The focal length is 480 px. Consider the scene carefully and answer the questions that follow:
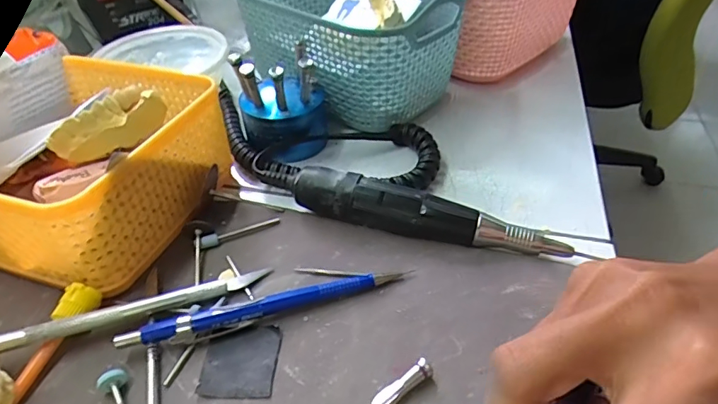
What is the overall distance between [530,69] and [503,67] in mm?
42

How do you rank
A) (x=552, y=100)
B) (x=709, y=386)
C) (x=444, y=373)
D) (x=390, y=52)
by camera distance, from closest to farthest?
(x=709, y=386) → (x=444, y=373) → (x=390, y=52) → (x=552, y=100)

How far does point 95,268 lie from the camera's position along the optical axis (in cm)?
23.6

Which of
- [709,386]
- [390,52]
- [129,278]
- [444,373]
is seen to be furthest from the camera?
[390,52]

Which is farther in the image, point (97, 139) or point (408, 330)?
point (97, 139)

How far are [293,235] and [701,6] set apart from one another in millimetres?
1101

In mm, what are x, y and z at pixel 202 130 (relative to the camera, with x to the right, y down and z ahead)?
(-92, -42, 286)

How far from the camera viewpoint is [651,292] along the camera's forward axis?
152 mm

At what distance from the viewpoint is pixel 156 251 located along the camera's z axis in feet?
0.874

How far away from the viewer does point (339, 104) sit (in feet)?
1.165

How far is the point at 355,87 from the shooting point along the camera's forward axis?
0.334 metres

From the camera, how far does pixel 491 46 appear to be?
0.389m

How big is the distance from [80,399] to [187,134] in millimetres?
141

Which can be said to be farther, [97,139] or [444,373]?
[97,139]

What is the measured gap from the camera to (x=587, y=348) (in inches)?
5.93

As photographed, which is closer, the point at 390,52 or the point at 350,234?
the point at 350,234

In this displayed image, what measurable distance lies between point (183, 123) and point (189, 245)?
0.223ft

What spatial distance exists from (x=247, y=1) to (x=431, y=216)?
232 mm

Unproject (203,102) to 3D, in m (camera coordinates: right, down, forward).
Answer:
(-0.090, -0.057, 0.281)

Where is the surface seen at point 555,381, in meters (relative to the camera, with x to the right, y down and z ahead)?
(0.061, 0.056, 0.150)

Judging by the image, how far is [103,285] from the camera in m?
0.243

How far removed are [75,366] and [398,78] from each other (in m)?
0.247

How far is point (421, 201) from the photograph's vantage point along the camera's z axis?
0.266 metres
